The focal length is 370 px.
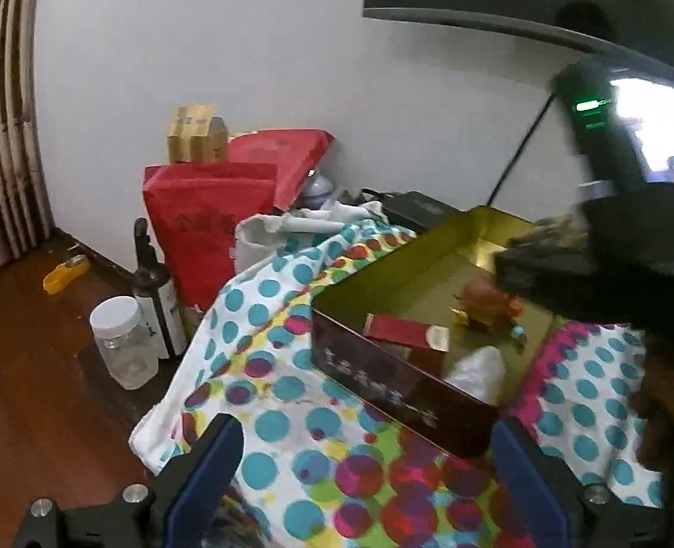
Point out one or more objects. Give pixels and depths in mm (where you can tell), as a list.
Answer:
- dark bottle [155,291]: 421 mm
- dotted cloth [403,518]: 172 mm
- red packet [403,334]: 263 mm
- brown toy [486,300]: 303 mm
- tin box [403,273]: 362 mm
- clear jar [125,341]

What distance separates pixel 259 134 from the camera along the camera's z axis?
2.071 ft

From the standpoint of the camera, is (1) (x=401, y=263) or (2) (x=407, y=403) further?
(1) (x=401, y=263)

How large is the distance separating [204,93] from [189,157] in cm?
38.0

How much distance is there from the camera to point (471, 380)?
209 mm

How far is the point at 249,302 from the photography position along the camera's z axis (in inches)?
14.82

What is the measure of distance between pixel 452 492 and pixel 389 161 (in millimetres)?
518

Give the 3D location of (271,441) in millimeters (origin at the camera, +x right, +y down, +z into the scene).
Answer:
(-44, 107, 218)

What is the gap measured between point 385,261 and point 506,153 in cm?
30.9

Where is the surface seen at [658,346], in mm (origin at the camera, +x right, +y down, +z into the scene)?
(105, 21, 84)

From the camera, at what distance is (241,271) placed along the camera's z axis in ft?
1.431

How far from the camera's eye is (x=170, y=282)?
44.1cm

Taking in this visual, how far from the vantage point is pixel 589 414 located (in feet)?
0.761

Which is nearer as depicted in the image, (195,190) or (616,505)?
(616,505)

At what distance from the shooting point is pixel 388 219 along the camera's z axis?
51.2cm

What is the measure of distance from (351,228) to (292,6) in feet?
1.499

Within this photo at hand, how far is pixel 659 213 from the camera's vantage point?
81 millimetres

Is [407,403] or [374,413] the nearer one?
[407,403]
